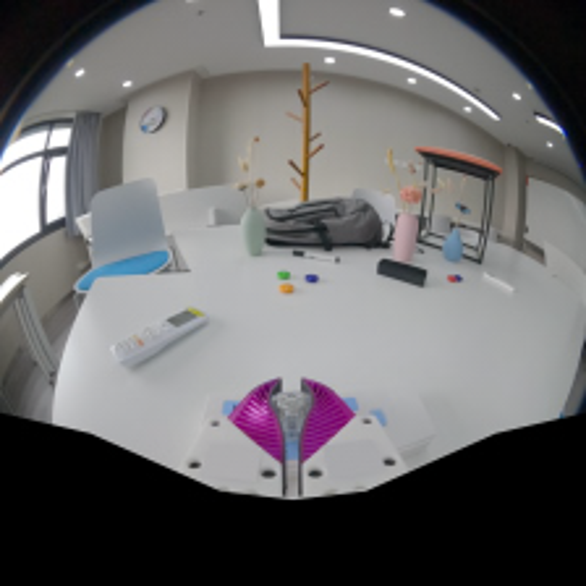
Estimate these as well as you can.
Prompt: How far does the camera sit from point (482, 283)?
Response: 21.5 inches

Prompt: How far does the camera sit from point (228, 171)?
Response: 97.4 inches

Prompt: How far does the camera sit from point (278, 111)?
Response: 84.2 inches

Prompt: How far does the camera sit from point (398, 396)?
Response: 7.7 inches

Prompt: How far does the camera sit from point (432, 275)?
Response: 23.0 inches

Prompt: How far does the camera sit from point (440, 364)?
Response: 10.5 inches

